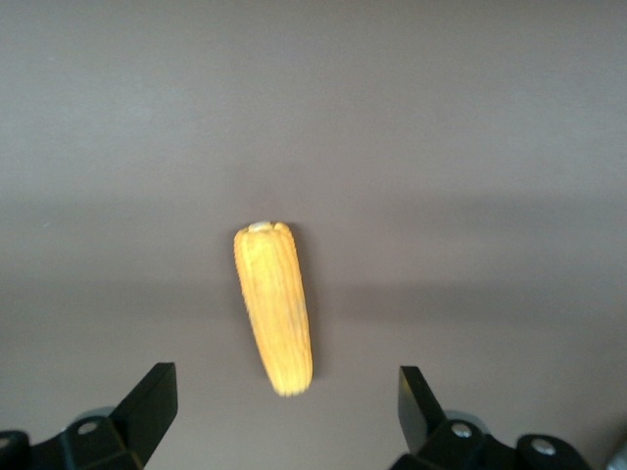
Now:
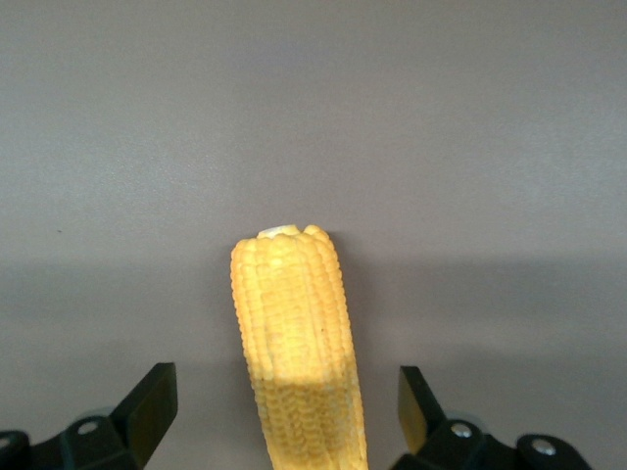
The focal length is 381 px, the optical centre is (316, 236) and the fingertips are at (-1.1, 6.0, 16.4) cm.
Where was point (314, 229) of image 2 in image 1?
[281, 225]
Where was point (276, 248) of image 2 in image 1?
[258, 239]
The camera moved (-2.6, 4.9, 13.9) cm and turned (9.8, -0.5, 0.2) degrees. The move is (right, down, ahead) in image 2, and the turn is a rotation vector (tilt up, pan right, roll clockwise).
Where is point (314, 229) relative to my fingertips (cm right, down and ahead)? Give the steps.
Same point in image 1: (281, 225)
Lens distortion: small
With the camera's turn undone = (281, 225) rotated by (-9.8, 0.5, -0.2) degrees = (284, 291)
Parallax in y = 291 - 229 = 62 px
Pixels from centre = 291 - 236 = 55 px
Depth = (focal length * move down - pixels from centre * move ahead) / parallax = (381 * 4.9 - 55 * 13.9) / 62 = (1866.9 - 764.5) / 62 = 1102.4 / 62 = 17.8 cm
Right of the camera = (x - centre x) * depth / focal length = (314 - 316) * 17.8 / 381 = -0.1 cm
Down from the camera = (y - centre y) * depth / focal length = (229 - 236) * 17.8 / 381 = -0.3 cm
Offset = (right, down, depth) - fingertips = (-0.1, -0.3, 17.8) - (-1.1, 6.0, 16.4) = (1.0, -6.3, 1.4) cm
Between the fingers? no
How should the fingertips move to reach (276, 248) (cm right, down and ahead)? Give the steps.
Same point in image 1: (258, 239)
Lens distortion: small
With the camera's turn undone = (258, 239) rotated by (-9.8, 0.5, -0.2) degrees = (261, 305)
Parallax in y = 305 - 248 = 57 px
Pixels from centre = 305 - 236 = 69 px
Depth = (focal length * move down - pixels from centre * move ahead) / parallax = (381 * 4.9 - 69 * 13.9) / 57 = (1866.9 - 959.1) / 57 = 907.8 / 57 = 15.9 cm
Right of the camera = (x - centre x) * depth / focal length = (276 - 316) * 15.9 / 381 = -1.7 cm
Down from the camera = (y - centre y) * depth / focal length = (248 - 236) * 15.9 / 381 = 0.5 cm
Offset = (right, down, depth) - fingertips = (-1.7, 0.5, 15.9) - (-1.1, 6.0, 16.4) = (-0.6, -5.5, -0.5) cm
Between the fingers? no
